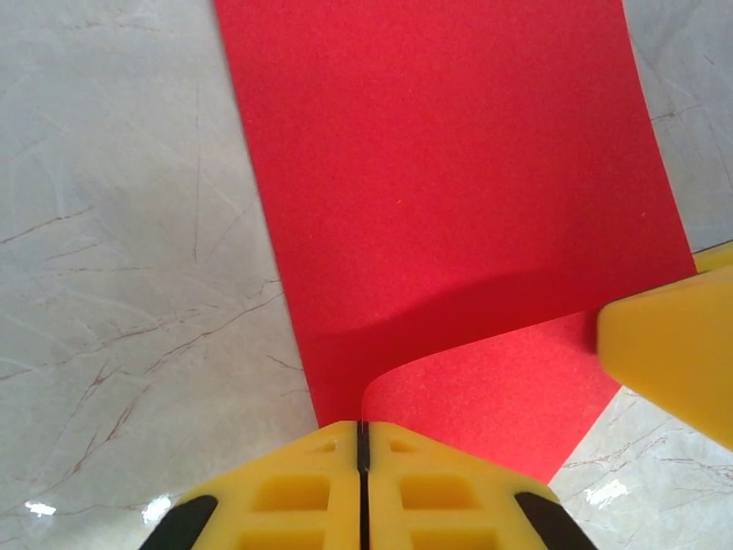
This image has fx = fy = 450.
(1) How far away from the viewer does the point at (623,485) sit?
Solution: 0.151m
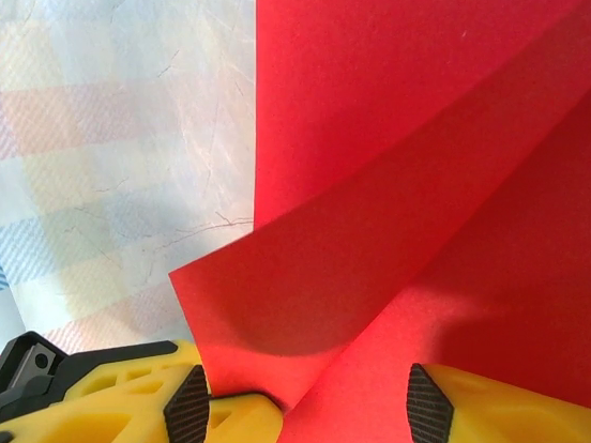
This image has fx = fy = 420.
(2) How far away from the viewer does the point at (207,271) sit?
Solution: 0.101m
